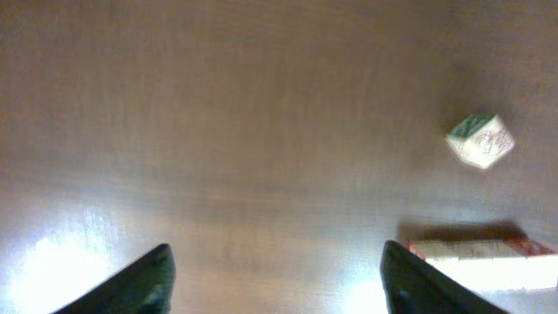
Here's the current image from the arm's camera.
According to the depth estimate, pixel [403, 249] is 8.4 cm from the camera.
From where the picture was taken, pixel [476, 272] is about 25.0 cm away.
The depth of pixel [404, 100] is 24.3 cm.
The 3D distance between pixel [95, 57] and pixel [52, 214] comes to 14.4 cm.
